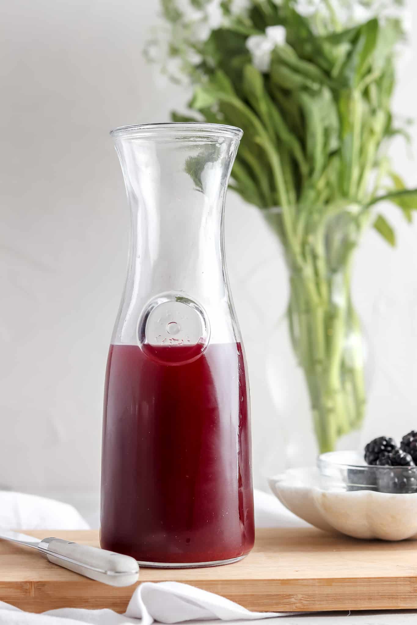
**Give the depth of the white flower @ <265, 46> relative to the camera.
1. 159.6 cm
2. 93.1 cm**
2

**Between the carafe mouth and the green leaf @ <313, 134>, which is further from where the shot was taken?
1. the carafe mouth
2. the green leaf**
2

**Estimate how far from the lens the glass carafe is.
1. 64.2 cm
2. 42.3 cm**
1

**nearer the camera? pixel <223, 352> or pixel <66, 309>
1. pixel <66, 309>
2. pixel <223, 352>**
2

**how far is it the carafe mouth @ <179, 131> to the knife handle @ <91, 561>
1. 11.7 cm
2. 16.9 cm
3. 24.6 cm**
3

